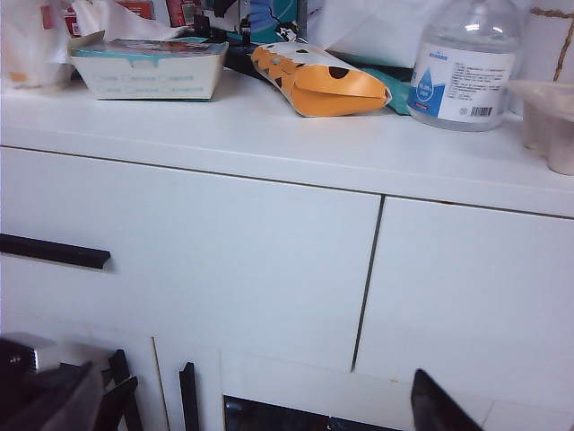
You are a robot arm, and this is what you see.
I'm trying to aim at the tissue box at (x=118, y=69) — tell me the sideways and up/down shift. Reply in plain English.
15.1 cm to the left and 0.1 cm up should do it.
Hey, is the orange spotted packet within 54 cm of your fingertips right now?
Yes
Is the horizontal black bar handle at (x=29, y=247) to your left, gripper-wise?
Yes
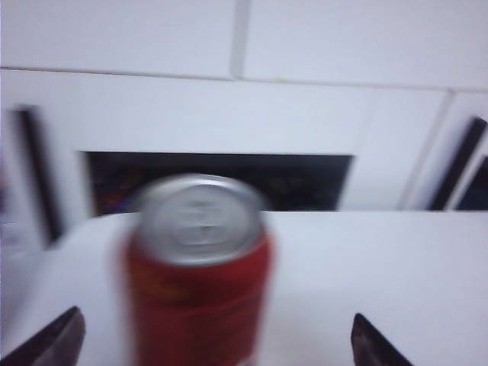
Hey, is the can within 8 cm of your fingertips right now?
Yes
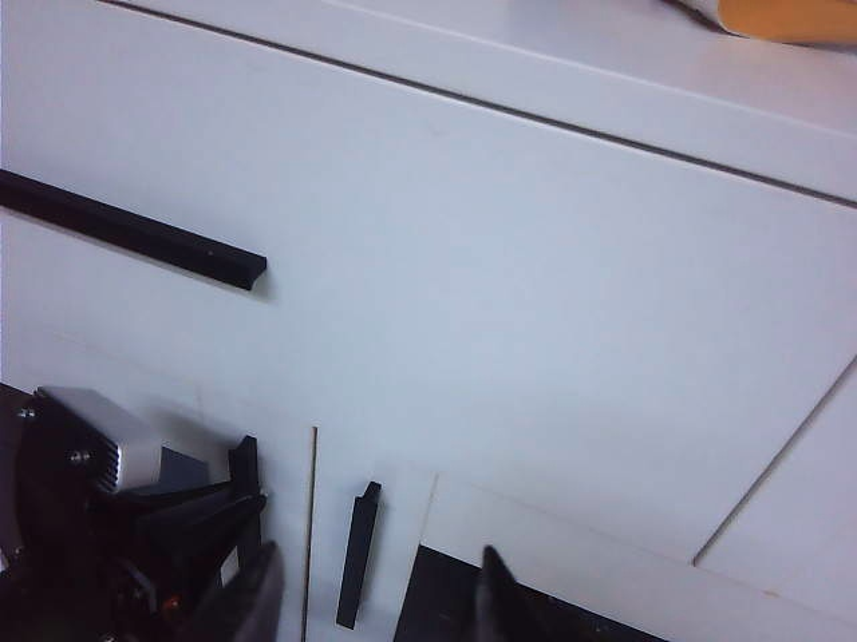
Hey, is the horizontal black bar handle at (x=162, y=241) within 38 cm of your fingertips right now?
Yes
